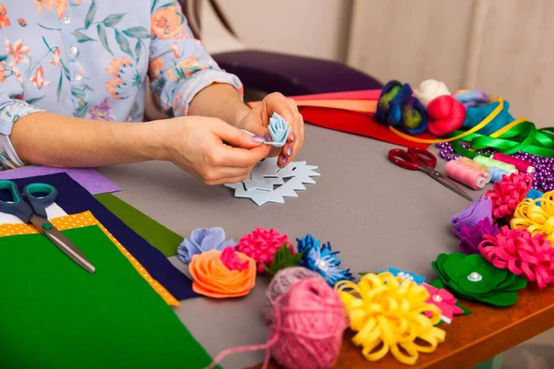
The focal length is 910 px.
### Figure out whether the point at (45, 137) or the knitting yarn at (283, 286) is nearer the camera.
knitting yarn at (283, 286)

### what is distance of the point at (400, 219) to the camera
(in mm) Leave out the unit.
1076

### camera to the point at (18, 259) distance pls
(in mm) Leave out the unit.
926

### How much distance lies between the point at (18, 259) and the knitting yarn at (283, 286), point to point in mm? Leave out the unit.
284

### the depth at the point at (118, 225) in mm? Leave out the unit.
1012

